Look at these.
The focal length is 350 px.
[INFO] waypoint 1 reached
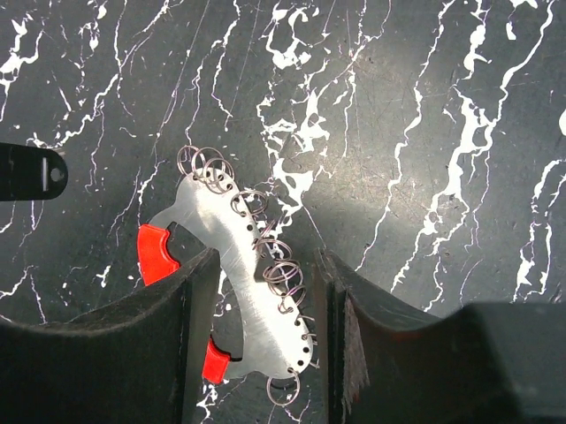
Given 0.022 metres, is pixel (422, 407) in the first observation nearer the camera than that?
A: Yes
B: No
B
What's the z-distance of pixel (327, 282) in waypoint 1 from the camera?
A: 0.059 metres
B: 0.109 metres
B
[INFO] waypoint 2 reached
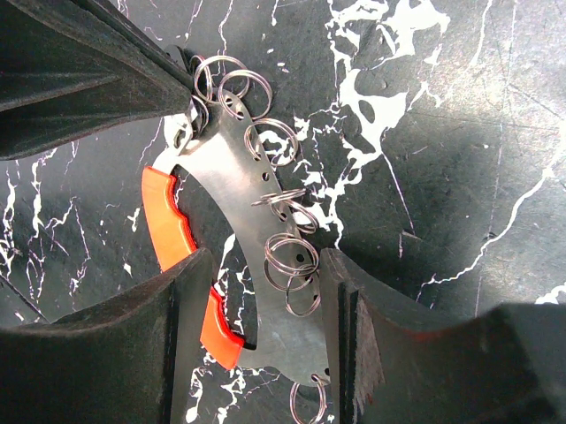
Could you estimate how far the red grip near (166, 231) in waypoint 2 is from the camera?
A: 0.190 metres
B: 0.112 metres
A
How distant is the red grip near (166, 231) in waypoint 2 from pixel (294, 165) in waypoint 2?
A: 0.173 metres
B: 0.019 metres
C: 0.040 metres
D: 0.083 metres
D
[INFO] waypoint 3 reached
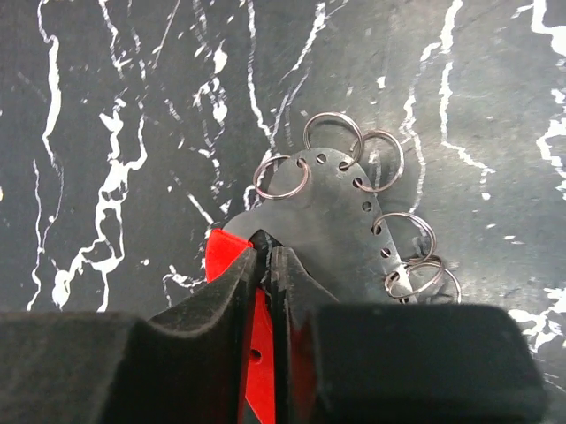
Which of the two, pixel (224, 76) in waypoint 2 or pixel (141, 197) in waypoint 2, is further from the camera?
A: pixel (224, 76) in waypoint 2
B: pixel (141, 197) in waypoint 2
B
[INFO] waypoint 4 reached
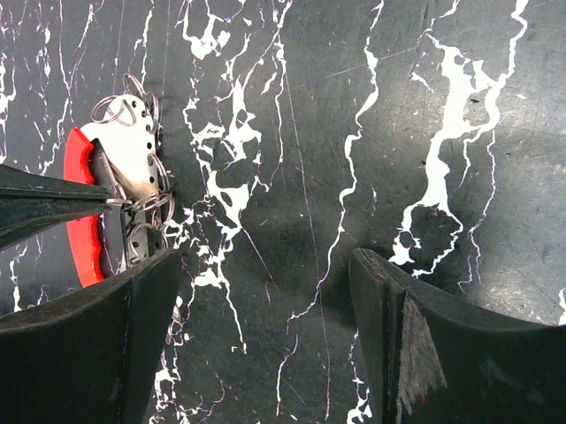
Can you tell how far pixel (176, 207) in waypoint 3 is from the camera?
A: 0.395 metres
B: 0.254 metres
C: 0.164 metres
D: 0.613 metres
C
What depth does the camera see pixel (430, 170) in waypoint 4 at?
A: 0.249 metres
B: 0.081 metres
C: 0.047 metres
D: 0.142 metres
D
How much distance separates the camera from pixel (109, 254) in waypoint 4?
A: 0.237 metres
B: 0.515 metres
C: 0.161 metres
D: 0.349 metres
A
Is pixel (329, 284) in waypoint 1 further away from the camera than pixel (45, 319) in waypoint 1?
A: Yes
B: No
B
